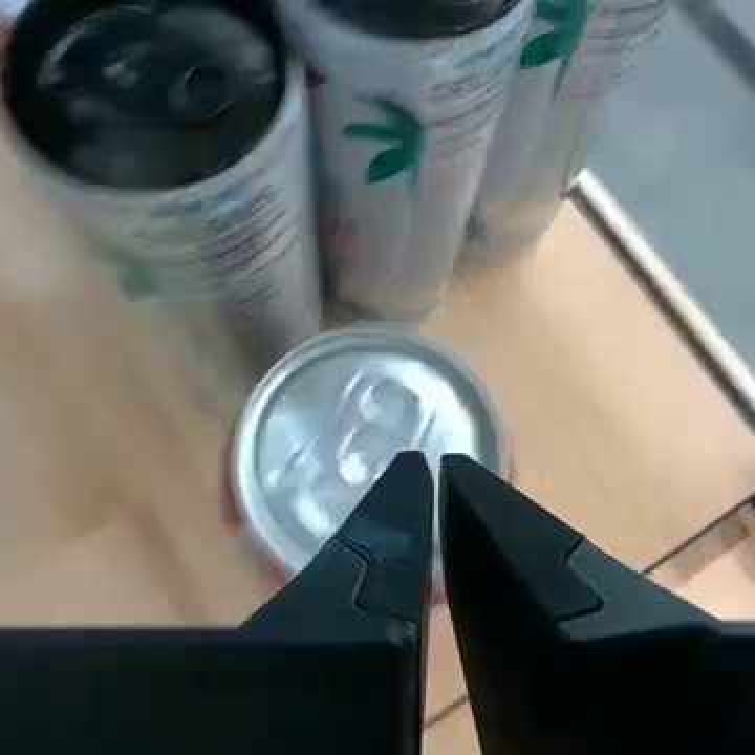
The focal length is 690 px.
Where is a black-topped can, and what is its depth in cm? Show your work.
Location: (149, 84)
Edges: (55, 196), (308, 180)
Apparent size = √((308 − 55)² + (196 − 180)²) = 254 px
Physical size ≈ 5.0 cm
Depth = focal length × physical size / apparent size = 690 × 5.0 / 254 = 13.6 cm
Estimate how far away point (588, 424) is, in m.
0.27
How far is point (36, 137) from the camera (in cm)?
12.2
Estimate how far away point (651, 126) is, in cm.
139.3
